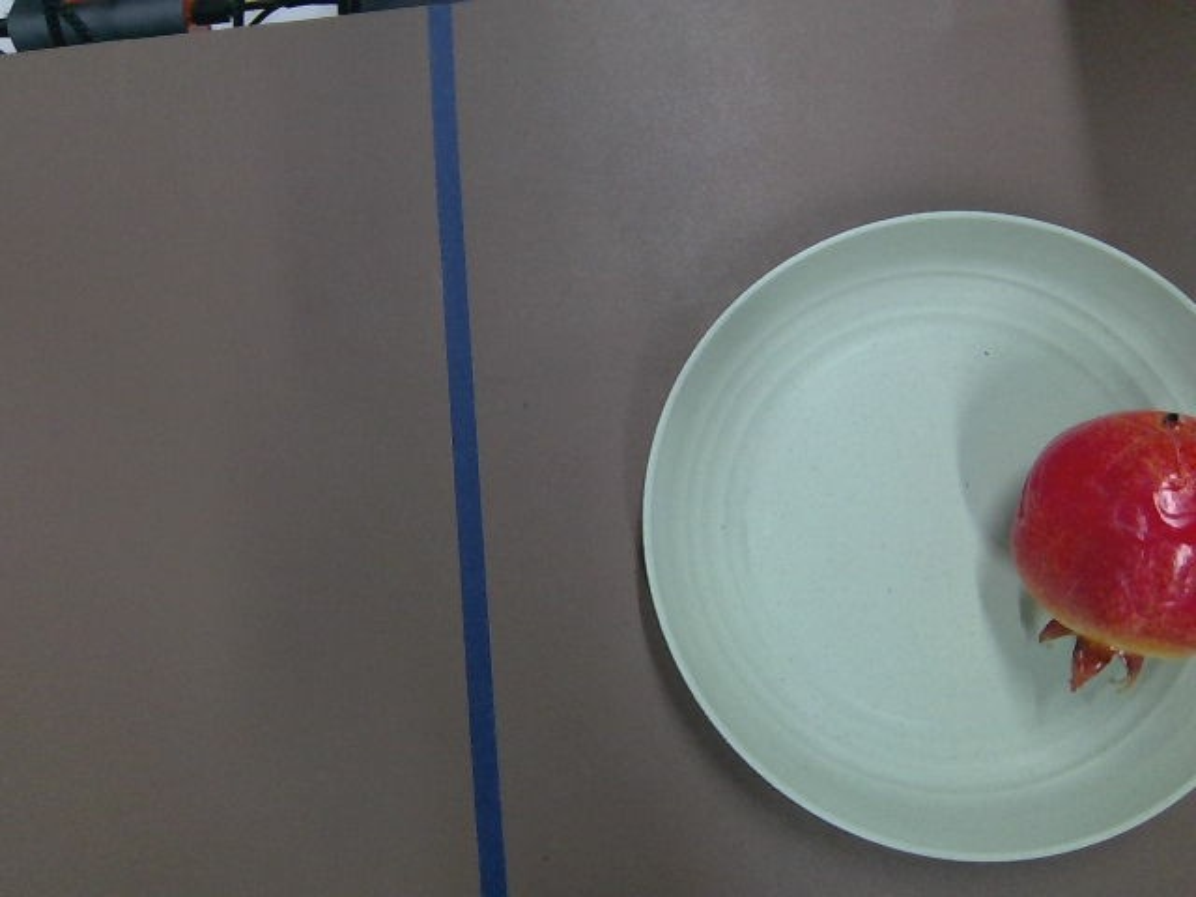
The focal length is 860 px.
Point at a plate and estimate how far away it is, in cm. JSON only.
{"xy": [853, 428], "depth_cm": 33.4}
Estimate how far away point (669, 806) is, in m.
0.330
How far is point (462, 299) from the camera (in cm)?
35.4
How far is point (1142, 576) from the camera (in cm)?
27.7
